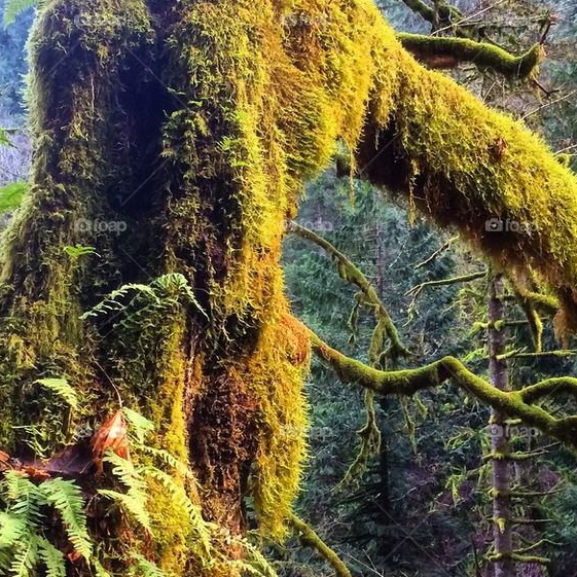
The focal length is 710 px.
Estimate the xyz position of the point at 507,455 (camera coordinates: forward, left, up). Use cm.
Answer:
(836, -249, -187)

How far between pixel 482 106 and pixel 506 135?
14 cm

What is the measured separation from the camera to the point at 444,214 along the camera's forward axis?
2654 millimetres

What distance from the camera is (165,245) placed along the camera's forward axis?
1.70 m

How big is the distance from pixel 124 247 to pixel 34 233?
0.21m

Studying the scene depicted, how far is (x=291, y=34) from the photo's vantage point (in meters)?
2.05

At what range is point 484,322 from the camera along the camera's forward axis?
8644mm

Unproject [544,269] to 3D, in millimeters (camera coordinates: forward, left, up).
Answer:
(2797, -1004, 76)

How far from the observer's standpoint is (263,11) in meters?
1.92

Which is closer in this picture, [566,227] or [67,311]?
[67,311]

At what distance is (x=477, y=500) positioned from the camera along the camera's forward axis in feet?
47.3

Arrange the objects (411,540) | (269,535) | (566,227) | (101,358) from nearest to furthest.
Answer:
(101,358)
(269,535)
(566,227)
(411,540)

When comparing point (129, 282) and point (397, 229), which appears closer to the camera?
point (129, 282)

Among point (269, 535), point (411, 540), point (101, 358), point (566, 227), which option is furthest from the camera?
point (411, 540)

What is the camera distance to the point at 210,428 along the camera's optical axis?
1.77m

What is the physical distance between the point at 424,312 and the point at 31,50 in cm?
1388

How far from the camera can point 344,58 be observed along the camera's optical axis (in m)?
2.16

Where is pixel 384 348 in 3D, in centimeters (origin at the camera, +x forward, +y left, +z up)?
(778, -103, -63)

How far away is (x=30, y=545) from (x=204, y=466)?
504mm

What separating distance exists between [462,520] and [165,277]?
47.9ft

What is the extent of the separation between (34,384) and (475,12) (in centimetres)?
567

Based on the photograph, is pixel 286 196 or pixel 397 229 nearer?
pixel 286 196

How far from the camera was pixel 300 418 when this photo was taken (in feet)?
6.64
